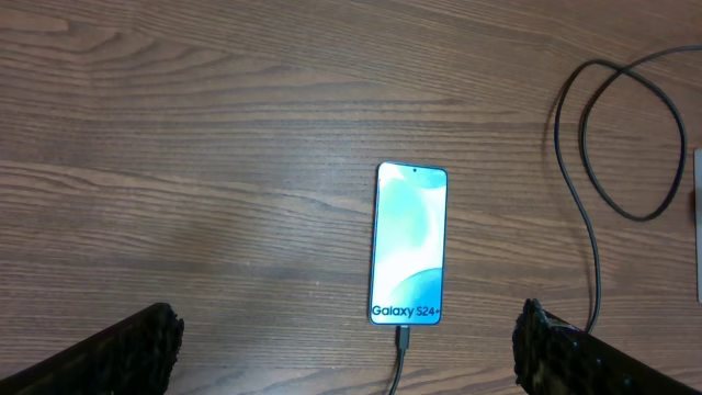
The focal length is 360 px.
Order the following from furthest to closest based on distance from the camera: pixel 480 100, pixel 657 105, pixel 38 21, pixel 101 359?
1. pixel 657 105
2. pixel 480 100
3. pixel 38 21
4. pixel 101 359

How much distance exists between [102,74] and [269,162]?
15.7 cm

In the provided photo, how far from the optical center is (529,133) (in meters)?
0.408

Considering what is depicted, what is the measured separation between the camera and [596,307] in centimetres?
40.8

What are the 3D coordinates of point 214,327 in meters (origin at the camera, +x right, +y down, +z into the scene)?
(-0.120, 0.113, 0.309)

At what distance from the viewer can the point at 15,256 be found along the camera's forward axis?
0.277 metres

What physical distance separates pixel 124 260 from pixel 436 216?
0.284m

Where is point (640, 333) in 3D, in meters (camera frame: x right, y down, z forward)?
(0.350, 0.164, 0.429)

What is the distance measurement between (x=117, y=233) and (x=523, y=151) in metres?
0.414

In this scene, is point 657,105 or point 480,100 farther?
point 657,105

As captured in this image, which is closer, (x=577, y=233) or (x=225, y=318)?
(x=225, y=318)

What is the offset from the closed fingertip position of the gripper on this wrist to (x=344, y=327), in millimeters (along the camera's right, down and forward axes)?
(-6, 89, 243)

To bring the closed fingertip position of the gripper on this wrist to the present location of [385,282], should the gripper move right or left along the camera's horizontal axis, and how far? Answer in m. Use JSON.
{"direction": "right", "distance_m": 0.033}

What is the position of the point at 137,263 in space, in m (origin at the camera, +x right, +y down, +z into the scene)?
(-0.180, 0.055, 0.298)

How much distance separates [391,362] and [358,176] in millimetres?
185

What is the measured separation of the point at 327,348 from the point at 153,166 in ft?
0.741

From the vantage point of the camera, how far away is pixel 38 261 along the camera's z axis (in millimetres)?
280

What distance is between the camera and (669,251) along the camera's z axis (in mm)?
451

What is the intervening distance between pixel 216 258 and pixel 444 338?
0.238 m

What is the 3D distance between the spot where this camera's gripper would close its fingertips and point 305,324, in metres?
0.252

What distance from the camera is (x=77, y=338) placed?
283 mm

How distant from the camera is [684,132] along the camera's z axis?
0.468 meters

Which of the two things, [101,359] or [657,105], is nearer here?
[101,359]

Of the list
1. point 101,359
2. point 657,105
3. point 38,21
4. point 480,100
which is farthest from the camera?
point 657,105

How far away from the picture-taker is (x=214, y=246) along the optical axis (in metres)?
0.314

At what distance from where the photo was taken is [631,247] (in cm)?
43.5

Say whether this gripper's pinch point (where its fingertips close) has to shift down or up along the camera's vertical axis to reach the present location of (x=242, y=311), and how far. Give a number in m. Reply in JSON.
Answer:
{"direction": "down", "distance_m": 0.067}
